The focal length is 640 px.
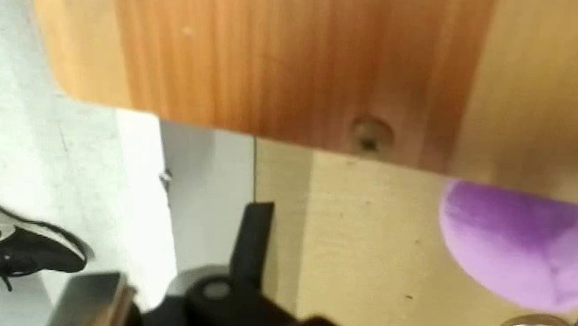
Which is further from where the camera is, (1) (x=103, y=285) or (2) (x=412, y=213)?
(2) (x=412, y=213)

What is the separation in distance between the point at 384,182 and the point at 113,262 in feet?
3.55

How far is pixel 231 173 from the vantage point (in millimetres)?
237

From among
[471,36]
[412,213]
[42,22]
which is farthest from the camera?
[412,213]

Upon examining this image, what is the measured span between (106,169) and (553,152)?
102.2 cm

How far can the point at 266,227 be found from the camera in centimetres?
14.2

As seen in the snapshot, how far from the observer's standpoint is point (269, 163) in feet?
0.80

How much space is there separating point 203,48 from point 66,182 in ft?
3.51

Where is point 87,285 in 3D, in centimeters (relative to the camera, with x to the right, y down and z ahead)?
(-3.5, 2.1, 11.4)

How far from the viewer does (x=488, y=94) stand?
0.10 m

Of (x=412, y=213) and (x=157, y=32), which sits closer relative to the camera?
(x=157, y=32)

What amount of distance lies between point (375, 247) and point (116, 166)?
2.782ft

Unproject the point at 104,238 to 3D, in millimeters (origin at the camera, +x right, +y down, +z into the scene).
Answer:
(-334, 137, 1198)

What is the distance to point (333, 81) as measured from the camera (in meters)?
0.11

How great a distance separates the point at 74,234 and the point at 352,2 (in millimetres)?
1201

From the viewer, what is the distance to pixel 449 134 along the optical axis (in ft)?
0.36

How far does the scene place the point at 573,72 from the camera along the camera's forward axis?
94 millimetres

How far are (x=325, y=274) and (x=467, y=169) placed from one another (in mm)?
179

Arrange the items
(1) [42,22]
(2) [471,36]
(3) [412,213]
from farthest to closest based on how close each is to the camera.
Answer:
(3) [412,213] > (1) [42,22] > (2) [471,36]

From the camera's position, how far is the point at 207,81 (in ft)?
0.38

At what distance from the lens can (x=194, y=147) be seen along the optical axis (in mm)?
210

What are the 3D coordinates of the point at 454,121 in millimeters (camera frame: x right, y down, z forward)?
(28, -7, 107)

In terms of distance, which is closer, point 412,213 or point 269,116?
point 269,116
